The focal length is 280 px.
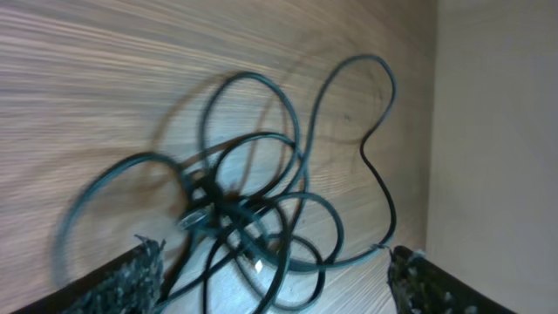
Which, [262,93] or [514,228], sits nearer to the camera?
[262,93]

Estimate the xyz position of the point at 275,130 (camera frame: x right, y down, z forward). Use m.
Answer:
(-0.005, -0.027, 0.282)

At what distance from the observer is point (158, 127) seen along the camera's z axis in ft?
0.640

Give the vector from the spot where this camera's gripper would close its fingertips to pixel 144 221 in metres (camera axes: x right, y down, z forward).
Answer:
(-0.092, 0.010, 0.097)

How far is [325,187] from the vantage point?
357 millimetres

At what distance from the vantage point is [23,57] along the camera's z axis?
0.142m

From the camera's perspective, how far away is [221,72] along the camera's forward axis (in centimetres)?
23.0

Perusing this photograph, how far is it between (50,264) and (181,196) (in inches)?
3.30

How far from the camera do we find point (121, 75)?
0.176 metres

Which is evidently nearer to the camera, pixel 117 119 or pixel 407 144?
pixel 117 119

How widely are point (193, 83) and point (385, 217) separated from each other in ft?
1.405

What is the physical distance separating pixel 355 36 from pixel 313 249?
0.288 metres

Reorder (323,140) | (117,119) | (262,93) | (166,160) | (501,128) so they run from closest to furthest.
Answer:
(117,119)
(166,160)
(262,93)
(323,140)
(501,128)

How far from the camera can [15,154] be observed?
142mm

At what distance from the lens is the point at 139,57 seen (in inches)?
7.19

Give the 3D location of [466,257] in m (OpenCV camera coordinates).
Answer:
(0.451, 0.241, 0.674)

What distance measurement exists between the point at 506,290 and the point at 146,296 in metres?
0.816

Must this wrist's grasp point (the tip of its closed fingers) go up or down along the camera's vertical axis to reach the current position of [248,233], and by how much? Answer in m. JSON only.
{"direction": "down", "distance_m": 0.028}

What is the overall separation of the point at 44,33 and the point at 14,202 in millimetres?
89

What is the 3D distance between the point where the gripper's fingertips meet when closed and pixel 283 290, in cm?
24.3

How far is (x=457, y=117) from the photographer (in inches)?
26.02

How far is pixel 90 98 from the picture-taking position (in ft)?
0.538

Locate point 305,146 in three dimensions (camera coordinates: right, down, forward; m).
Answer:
(0.029, -0.012, 0.320)

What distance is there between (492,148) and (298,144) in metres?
0.553

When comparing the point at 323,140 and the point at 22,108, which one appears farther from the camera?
the point at 323,140

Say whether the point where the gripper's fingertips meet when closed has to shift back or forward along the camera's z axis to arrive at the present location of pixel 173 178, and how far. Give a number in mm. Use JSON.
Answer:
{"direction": "forward", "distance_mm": 110}

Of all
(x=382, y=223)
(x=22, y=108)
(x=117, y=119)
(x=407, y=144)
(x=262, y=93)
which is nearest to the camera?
(x=22, y=108)
